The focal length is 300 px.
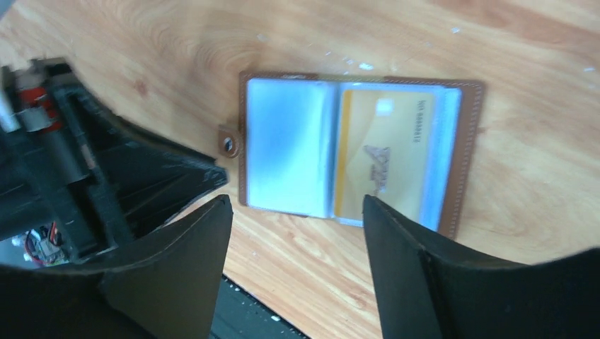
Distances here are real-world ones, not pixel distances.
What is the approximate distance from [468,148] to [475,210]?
4.0 centimetres

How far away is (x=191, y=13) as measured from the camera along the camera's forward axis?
0.24 m

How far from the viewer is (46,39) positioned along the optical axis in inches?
11.83

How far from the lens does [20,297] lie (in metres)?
0.04

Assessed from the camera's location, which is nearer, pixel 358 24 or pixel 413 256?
pixel 413 256

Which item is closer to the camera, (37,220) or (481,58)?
(37,220)

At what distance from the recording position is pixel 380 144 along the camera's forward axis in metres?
0.19

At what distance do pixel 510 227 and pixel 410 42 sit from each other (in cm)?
12.9

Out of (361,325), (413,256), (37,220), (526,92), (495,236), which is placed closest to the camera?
(413,256)

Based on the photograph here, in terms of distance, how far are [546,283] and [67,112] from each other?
0.17 metres

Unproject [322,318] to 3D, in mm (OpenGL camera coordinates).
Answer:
(21, -123, -246)

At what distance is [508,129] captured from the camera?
0.573 ft

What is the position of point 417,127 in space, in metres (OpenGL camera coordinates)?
(0.072, 0.024, -0.182)

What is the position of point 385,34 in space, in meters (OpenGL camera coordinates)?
(0.056, 0.084, -0.188)

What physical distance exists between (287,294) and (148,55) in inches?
9.28

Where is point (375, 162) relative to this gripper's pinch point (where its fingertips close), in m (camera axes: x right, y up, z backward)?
(0.056, 0.022, -0.045)

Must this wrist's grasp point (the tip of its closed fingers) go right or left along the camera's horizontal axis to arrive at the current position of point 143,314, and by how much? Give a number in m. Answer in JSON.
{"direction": "left", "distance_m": 0.028}

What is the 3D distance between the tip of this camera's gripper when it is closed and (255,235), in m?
0.12

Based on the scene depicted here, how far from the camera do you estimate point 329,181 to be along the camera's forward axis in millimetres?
209

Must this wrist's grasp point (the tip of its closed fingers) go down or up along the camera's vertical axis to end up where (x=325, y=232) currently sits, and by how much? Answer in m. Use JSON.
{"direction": "down", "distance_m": 0.031}

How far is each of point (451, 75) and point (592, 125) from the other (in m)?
0.07

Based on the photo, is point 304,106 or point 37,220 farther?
point 304,106

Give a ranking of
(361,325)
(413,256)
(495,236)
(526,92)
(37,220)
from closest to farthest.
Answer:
1. (413,256)
2. (37,220)
3. (526,92)
4. (495,236)
5. (361,325)

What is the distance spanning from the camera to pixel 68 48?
292 millimetres

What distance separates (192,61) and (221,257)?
0.18 meters

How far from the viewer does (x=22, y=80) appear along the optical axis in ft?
0.43

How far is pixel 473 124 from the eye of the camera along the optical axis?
0.18 metres
